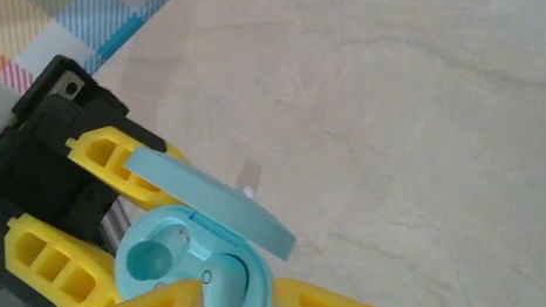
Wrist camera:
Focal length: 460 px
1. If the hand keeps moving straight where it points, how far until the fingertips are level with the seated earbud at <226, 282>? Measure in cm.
Projected onto the approach axis, the distance from the fingertips to the seated earbud at <226, 282> comes to 3.7 cm.
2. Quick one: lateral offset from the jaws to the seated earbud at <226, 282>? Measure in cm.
Lining my fingers up with the seated earbud at <226, 282> takes a sideways move of 0.2 cm to the left.
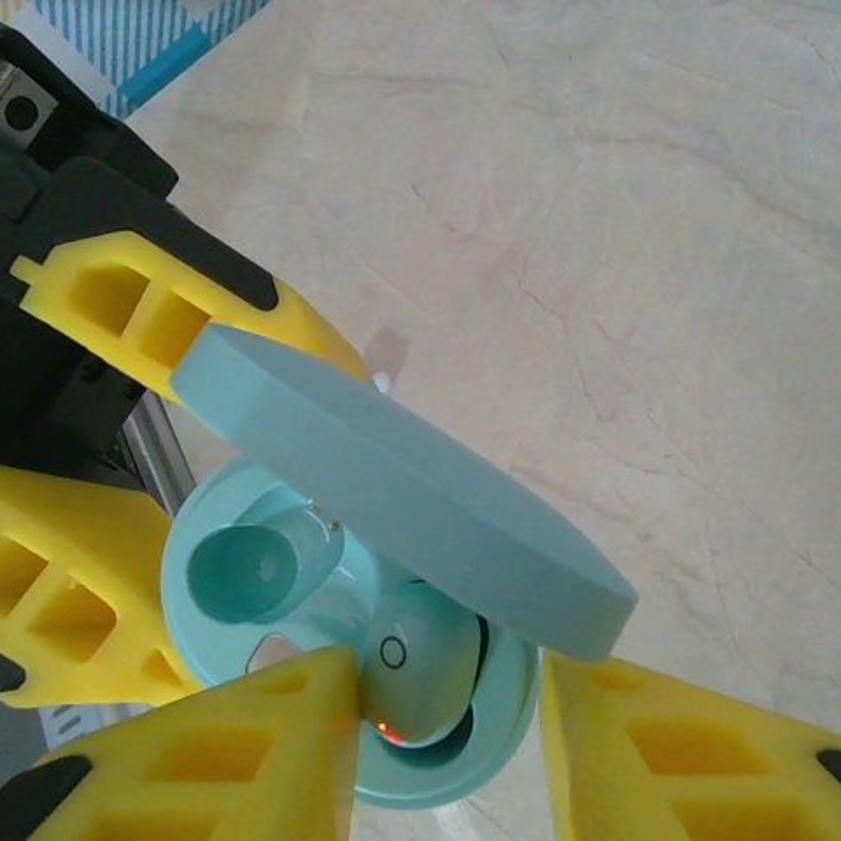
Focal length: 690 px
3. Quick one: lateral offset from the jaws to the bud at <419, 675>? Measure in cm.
Lining my fingers up with the bud at <419, 675> takes a sideways move of 0.4 cm to the left.
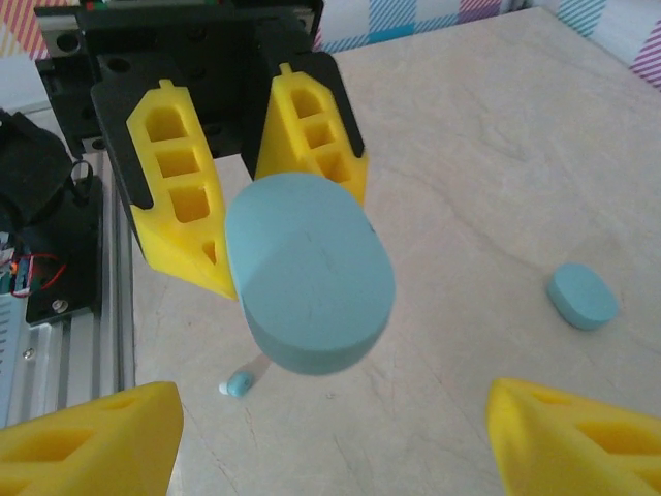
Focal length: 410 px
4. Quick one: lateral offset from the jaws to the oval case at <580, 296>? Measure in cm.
Lining my fingers up with the oval case at <580, 296> takes a sideways move of 22.0 cm to the right.
